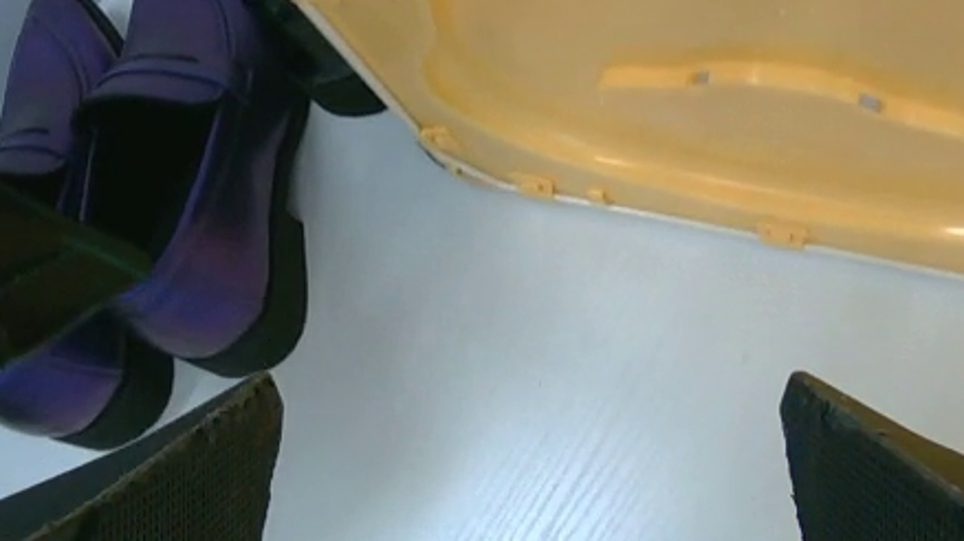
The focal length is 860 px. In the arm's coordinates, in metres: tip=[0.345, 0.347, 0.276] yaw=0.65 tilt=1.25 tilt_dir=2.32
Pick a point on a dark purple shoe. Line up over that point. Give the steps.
Dark purple shoe: pixel (196, 117)
Going straight down, the gripper lands at: (696, 523)
Gap right in the picture: about -0.235 m
Gap up in the picture: about 0.205 m
Picture right, in the arm's axes = (cos(yaw), sin(yaw)) = (cos(0.65), sin(0.65)) = (0.796, 0.605)
Picture up, in the arm's axes = (-sin(yaw), cos(yaw)) = (-0.605, 0.796)
Move = gap right * picture right + gap up * picture up = -0.235 * (0.796, 0.605) + 0.205 * (-0.605, 0.796) = (-0.311, 0.021) m
New position = tip + move = (0.345, 0.347) + (-0.311, 0.021) = (0.034, 0.368) m
Distance to move = sqrt((-0.311)^2 + 0.021^2) = 0.312 m
Lined up to begin with (within 0.02 m)? 0.312 >= 0.02, so no
